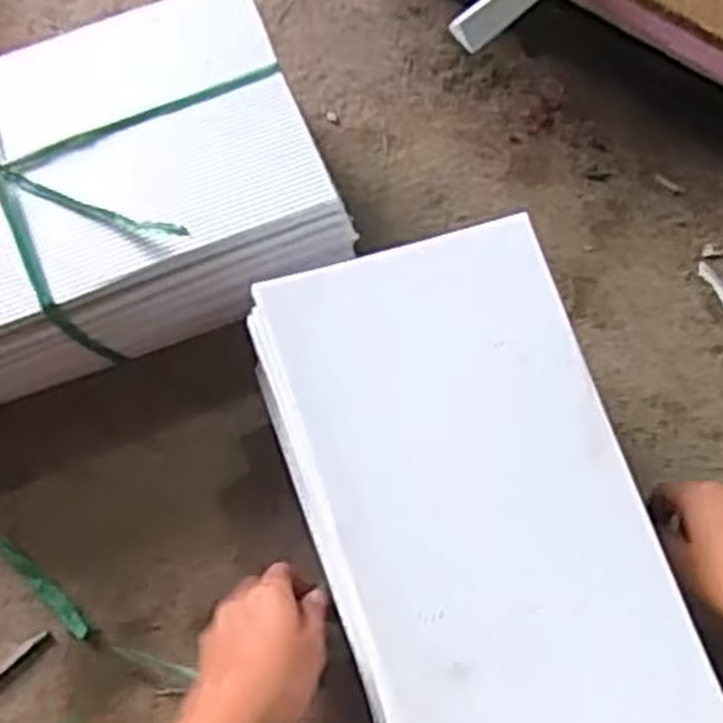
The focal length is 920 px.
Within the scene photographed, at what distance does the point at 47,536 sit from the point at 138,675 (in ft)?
0.32

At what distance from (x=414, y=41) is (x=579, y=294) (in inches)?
8.56

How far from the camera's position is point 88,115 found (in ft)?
1.70

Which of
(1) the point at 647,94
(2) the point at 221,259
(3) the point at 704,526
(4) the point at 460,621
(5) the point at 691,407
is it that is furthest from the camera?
(1) the point at 647,94

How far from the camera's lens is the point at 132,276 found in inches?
18.89

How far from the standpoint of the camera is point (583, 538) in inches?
15.60

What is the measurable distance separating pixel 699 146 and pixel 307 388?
13.64 inches

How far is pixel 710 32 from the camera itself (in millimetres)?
533

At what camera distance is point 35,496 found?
1.813ft

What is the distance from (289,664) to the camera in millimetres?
413

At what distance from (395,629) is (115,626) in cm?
21.4

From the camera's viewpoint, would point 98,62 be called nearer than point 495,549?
No

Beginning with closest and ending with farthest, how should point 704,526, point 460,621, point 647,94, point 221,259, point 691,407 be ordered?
point 460,621 → point 704,526 → point 221,259 → point 691,407 → point 647,94

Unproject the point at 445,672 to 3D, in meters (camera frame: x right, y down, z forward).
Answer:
(0.036, 0.134, 0.383)

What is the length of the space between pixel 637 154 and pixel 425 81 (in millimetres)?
152

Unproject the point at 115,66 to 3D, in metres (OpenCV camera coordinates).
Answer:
(-0.134, -0.161, 0.529)

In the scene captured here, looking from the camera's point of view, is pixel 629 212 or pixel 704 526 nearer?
pixel 704 526

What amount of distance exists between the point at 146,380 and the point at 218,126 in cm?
16.6

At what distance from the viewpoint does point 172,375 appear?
1.916ft

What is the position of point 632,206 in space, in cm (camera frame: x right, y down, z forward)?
(17.7, -10.0, 59.8)

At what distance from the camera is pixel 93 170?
1.630 ft

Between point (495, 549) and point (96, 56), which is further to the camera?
point (96, 56)

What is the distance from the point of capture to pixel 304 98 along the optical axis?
0.64 m
